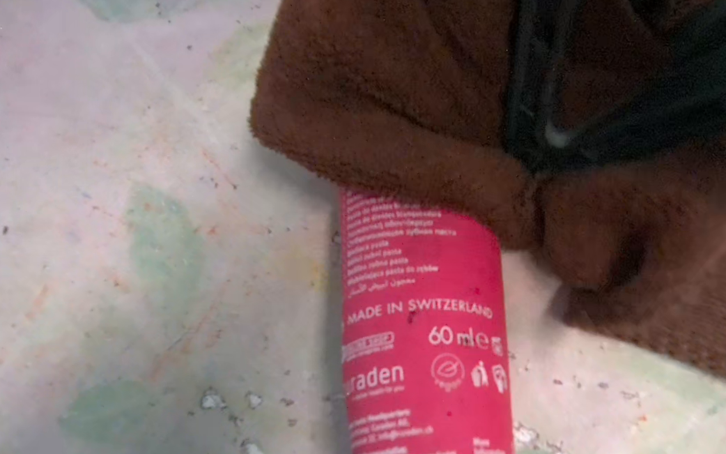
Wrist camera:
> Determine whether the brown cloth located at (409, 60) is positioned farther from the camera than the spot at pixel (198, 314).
No
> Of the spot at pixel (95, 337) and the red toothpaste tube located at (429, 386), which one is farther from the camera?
The spot at pixel (95, 337) is farther.
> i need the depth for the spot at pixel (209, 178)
Looks like 13.4 centimetres.
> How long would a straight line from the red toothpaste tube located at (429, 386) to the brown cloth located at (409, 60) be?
I'd say 5.6 centimetres.
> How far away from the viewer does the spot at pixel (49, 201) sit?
About 13.9 centimetres from the camera.
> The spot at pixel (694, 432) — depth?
The depth is 8.8 centimetres.
